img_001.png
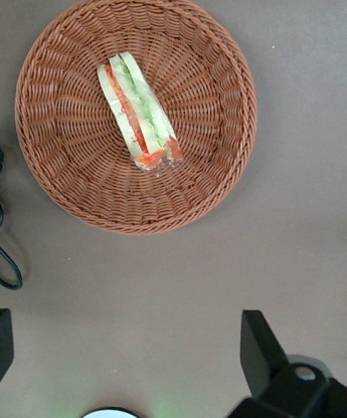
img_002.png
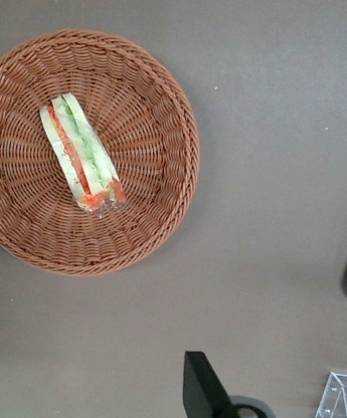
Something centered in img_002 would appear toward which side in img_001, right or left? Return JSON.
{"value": "right"}
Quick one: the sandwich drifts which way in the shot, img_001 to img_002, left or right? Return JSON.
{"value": "left"}
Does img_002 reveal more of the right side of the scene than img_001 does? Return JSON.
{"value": "yes"}
